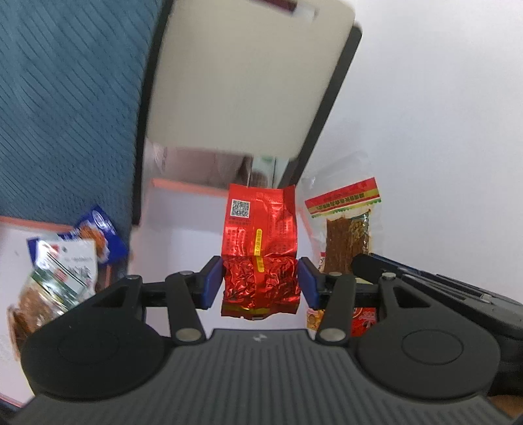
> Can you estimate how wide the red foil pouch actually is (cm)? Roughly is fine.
roughly 5 centimeters
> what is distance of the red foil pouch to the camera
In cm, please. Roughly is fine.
roughly 17 centimeters
